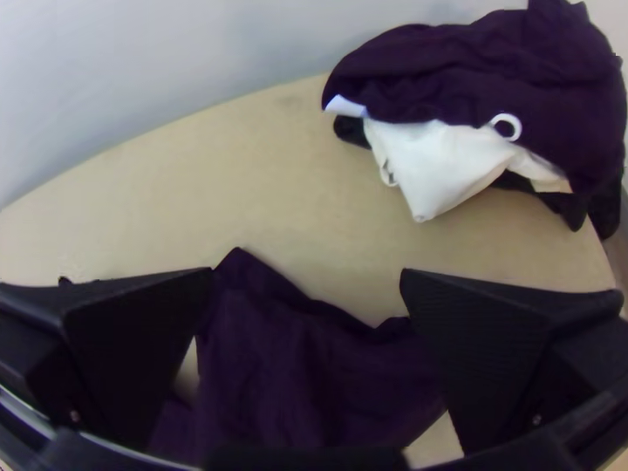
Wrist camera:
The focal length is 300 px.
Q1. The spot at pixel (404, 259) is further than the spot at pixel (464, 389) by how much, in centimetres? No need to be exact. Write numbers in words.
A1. twenty centimetres

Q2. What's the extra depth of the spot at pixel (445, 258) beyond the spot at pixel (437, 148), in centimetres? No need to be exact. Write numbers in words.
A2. five centimetres

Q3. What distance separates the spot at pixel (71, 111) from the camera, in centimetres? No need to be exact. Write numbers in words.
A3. thirty-six centimetres

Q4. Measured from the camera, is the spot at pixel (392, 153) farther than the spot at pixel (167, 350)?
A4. yep

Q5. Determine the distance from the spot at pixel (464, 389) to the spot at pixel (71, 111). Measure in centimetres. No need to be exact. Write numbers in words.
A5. sixty centimetres

